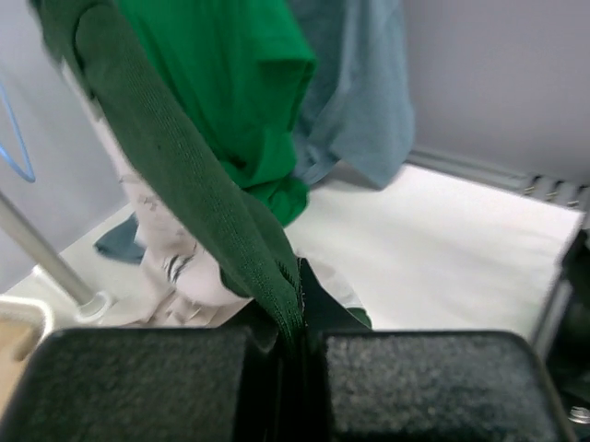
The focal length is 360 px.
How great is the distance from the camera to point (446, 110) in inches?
24.90

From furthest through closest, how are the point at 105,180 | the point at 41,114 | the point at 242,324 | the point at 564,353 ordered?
the point at 105,180 > the point at 41,114 > the point at 564,353 > the point at 242,324

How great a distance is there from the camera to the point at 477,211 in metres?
0.523

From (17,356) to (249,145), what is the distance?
0.368m

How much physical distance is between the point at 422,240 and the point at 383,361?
0.503 metres

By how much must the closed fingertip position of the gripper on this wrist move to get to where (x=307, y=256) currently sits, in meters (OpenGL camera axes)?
(0.015, -0.030, -0.378)

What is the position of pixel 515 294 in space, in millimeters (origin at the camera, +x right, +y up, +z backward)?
(257, -83, -421)

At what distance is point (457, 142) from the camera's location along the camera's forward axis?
0.657m

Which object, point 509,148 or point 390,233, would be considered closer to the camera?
point 390,233

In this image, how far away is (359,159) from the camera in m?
0.568

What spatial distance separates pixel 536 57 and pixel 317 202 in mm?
374

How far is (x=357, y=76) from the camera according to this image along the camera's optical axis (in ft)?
1.652

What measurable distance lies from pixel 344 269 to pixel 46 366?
477 millimetres

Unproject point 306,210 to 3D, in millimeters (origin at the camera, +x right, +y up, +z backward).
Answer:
(14, 22, -600)

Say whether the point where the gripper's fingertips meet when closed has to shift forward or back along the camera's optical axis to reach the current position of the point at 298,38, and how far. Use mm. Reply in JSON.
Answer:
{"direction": "forward", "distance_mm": 177}

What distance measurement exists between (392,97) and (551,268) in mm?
306

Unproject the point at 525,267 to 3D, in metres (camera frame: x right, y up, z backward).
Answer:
(0.282, -0.054, -0.443)

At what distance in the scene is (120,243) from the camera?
0.625m

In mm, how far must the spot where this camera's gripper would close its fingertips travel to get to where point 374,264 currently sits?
362

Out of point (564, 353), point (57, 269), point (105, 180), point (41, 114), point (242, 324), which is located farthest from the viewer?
point (105, 180)

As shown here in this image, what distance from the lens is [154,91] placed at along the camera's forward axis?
8.9 centimetres

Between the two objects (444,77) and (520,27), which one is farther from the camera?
(444,77)

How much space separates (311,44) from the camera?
0.537m

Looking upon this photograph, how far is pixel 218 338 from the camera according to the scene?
34 millimetres

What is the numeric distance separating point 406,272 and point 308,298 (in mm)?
402

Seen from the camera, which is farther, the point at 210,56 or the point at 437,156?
the point at 437,156

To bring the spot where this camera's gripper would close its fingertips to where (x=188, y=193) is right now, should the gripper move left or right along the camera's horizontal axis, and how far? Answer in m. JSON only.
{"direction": "left", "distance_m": 0.026}
